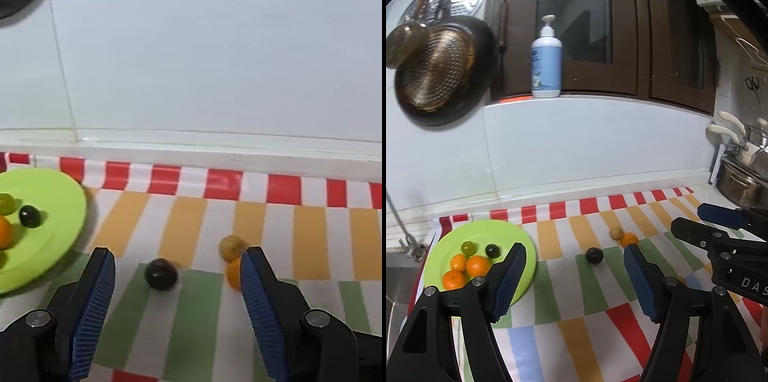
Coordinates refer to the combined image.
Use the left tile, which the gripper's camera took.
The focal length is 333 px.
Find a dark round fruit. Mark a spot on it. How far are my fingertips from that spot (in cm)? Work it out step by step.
Where the fingertips would meet: pixel (180, 257), depth ≈ 12.9 cm
Dark round fruit: pixel (162, 273), depth ≈ 27.8 cm
Forward = object depth - fingertip depth = 27.8 - 12.9 = 14.9 cm
Right of the fingertips ≈ -1.4 cm
Down from the fingertips ≈ 5.7 cm
Distance = √(forward² + right² + down²) = √(14.9² + (-1.4)² + 5.7²) = 16.0 cm
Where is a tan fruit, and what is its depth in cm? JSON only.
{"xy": [232, 245], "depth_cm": 29.8}
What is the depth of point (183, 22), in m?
0.332
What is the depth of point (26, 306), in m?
0.272
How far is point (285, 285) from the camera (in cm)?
9.3
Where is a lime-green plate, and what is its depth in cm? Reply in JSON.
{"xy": [60, 220], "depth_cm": 35.9}
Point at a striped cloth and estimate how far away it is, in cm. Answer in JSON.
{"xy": [334, 280], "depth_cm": 27.4}
